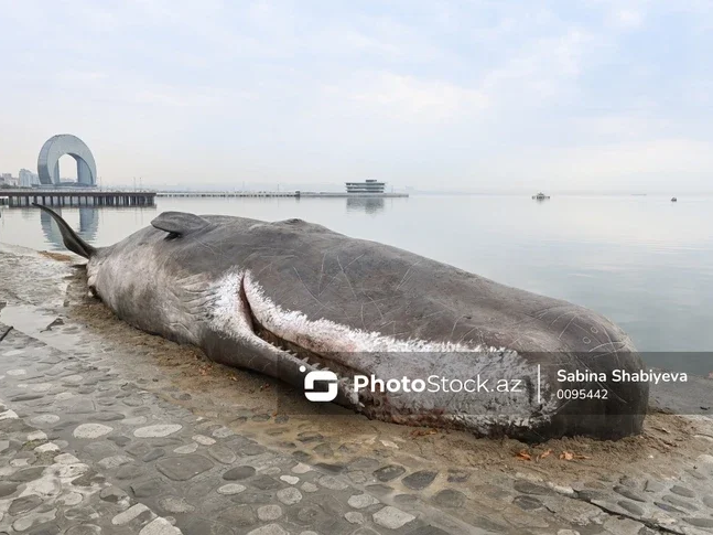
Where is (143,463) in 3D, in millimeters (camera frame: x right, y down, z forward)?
(-1613, 1487, 4021)

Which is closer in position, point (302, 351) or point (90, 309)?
point (302, 351)

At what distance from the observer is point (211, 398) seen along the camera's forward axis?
5.53 m

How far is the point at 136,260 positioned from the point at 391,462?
5.47m

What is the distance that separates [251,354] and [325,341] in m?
1.05

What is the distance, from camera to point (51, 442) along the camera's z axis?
413 centimetres

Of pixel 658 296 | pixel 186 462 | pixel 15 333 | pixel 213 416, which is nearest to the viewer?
pixel 186 462

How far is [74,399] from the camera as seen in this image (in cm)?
523

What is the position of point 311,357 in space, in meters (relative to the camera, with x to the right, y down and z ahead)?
(-0.44, 0.89, 5.23)

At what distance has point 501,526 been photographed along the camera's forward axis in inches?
134

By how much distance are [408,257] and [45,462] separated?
3836 millimetres

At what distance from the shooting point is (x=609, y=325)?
4588mm

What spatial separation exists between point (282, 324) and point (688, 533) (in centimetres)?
368

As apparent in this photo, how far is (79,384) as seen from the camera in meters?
5.67

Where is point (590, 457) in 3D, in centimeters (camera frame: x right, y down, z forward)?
(183, 149, 425)

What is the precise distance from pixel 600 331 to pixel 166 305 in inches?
207

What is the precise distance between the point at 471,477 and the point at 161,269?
510 centimetres

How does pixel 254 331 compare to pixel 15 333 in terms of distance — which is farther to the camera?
pixel 15 333

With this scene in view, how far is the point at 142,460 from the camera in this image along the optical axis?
13.4ft

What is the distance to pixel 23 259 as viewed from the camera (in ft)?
53.5

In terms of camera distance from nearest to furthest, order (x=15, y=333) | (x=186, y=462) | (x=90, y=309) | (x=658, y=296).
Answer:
(x=186, y=462), (x=15, y=333), (x=90, y=309), (x=658, y=296)

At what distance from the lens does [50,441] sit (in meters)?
4.16
